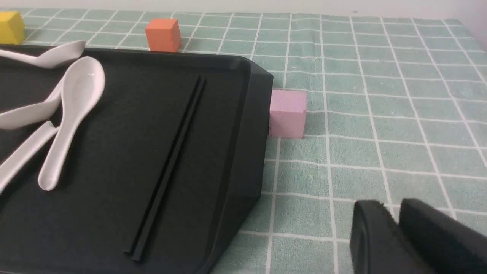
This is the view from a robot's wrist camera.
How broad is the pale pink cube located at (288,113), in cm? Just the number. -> 3.3
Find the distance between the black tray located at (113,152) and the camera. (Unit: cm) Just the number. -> 31.9
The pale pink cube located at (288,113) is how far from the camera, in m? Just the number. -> 0.312
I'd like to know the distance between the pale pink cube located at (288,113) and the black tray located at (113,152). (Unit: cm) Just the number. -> 16.4
